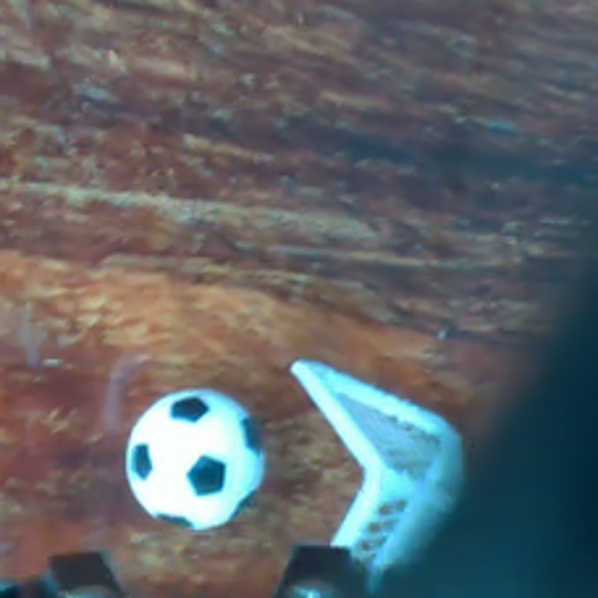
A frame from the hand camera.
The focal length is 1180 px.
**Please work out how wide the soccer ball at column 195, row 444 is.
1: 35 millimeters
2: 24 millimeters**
1

